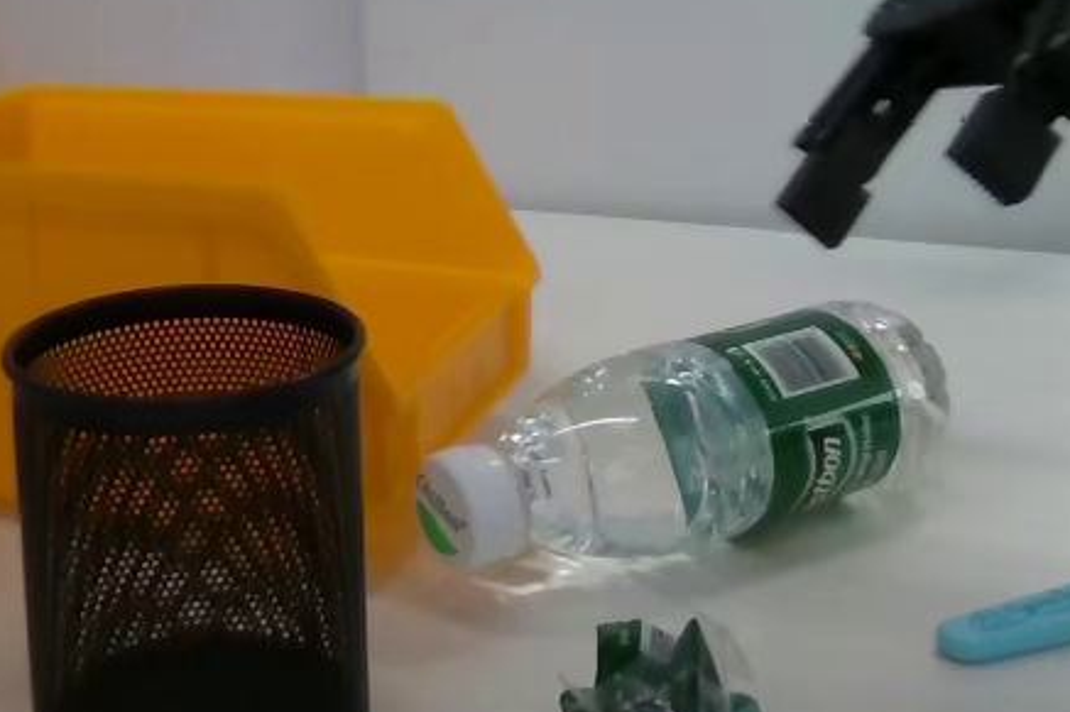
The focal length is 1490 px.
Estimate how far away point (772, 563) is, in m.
0.439
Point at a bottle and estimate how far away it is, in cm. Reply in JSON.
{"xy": [677, 444], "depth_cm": 42.2}
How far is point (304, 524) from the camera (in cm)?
32.3
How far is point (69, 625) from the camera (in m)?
0.326
